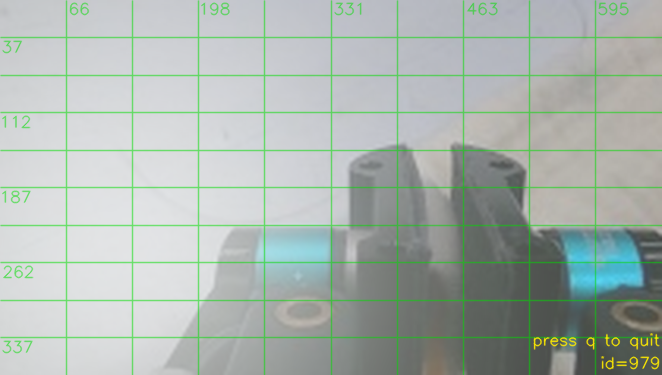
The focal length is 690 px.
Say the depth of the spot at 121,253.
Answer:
14 cm
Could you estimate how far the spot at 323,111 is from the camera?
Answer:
17 cm
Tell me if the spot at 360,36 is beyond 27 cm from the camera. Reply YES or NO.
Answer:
NO
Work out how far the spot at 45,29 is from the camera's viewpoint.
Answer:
18 cm
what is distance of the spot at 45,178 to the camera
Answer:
15 cm
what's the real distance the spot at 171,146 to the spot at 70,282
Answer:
4 cm
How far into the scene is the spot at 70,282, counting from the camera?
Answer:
14 cm
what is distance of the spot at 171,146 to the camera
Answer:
16 cm
